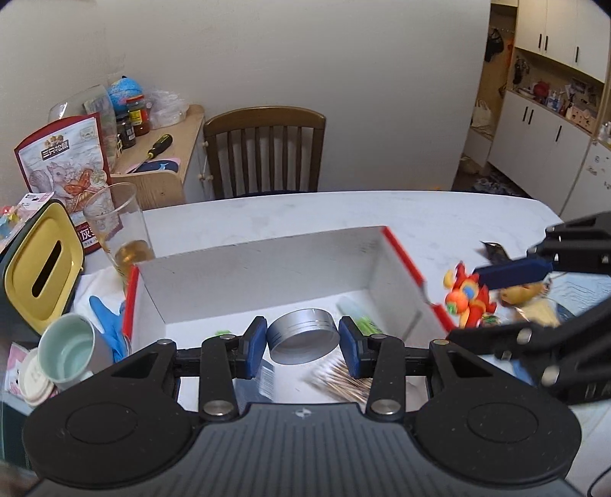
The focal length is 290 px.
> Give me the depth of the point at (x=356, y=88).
About 101.3 centimeters
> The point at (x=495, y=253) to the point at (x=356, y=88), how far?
About 90.4 centimeters
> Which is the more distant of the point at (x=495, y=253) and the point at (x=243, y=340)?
The point at (x=495, y=253)
